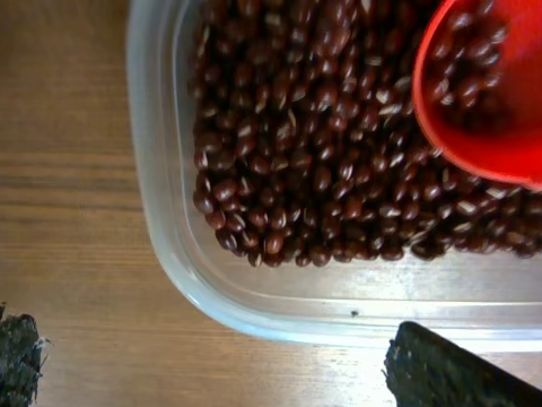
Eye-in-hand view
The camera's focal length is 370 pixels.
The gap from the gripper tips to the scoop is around ten centimetres.
